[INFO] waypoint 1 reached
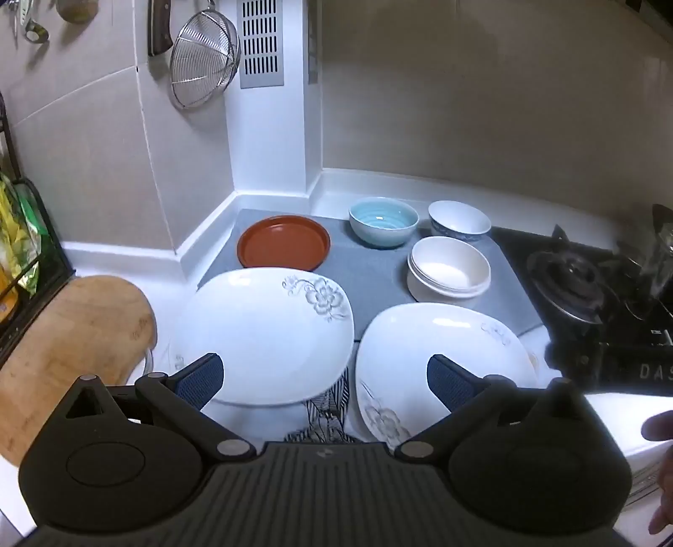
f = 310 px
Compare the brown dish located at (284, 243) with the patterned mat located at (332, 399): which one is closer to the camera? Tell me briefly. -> The patterned mat, by the look of it.
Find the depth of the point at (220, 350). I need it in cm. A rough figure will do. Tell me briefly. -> About 34 cm.
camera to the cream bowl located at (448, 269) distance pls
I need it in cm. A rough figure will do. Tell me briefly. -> That's 45 cm.
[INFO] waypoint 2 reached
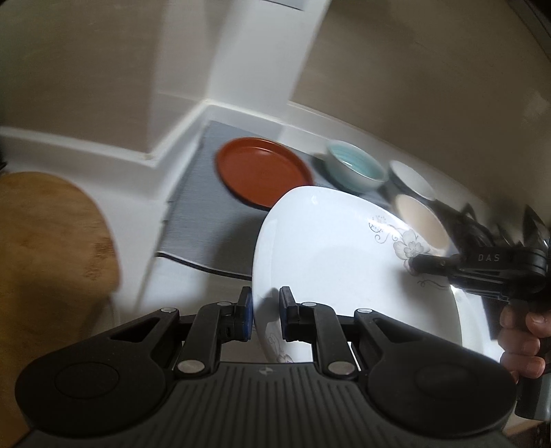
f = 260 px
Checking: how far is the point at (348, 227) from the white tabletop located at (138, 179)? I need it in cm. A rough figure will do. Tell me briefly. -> They're about 24 cm apart.
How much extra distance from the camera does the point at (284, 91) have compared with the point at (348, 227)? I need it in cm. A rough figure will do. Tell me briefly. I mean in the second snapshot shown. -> 16 cm behind.
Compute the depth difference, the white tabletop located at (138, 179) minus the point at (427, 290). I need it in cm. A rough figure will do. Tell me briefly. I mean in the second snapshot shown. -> About 4 cm further away.
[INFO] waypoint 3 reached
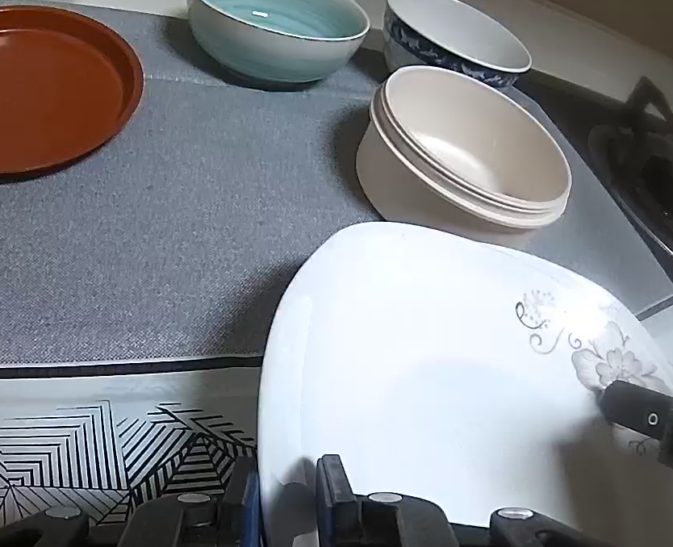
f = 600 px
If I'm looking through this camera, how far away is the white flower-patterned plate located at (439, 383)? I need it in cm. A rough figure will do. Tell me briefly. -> That's 22 cm.
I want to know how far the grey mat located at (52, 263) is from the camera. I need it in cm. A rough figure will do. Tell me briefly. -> Maybe 23 cm.
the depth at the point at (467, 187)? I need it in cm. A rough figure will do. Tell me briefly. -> Close to 29 cm.
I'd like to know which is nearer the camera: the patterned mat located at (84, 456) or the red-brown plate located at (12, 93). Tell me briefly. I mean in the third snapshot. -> I'd say the patterned mat.
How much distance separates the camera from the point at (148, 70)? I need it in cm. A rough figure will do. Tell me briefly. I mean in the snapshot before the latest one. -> 19 cm, roughly.
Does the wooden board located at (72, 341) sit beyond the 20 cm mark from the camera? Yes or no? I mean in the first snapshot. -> yes
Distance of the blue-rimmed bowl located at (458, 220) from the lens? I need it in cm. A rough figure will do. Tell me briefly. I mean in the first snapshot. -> It's about 50 cm away.
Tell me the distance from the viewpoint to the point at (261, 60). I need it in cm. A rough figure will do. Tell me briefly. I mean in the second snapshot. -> The camera is 36 cm from the point at (261, 60).
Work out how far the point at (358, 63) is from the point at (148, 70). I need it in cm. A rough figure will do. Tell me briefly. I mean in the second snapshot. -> roughly 48 cm
